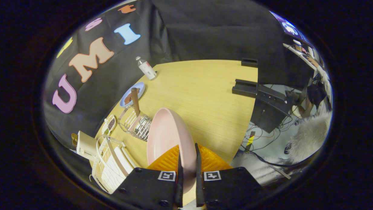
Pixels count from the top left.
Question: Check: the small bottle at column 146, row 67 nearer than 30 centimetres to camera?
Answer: No

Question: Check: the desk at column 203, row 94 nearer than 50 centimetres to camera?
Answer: Yes

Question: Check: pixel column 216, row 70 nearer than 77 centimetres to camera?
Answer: Yes

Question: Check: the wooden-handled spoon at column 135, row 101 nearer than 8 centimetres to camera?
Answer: No

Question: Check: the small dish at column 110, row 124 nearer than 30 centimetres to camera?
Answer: No

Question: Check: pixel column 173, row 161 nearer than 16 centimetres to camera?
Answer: Yes

